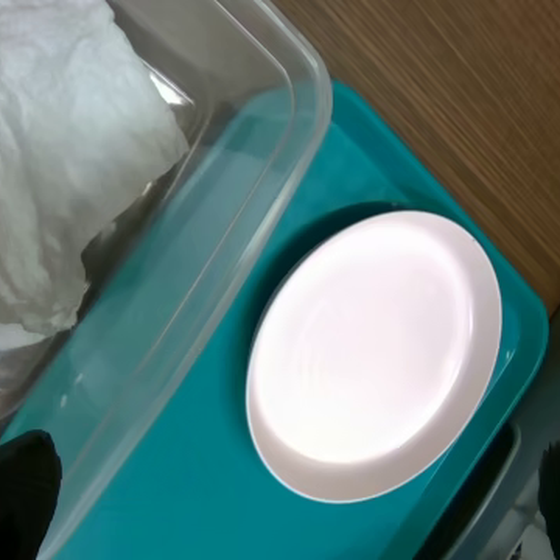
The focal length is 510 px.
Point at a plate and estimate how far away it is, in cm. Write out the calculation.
Position in the image: (378, 339)
Edges: (286, 486), (460, 226)
Size in the image = sqrt((460 - 286)^2 + (486 - 226)^2) = 313 px
True size ≈ 18.8 cm
Depth = focal length * true size / size in the image = 510 * 18.8 / 313 = 30.6 cm
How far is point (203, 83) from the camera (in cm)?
23.3
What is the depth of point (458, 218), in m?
0.318
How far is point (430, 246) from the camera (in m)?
0.316
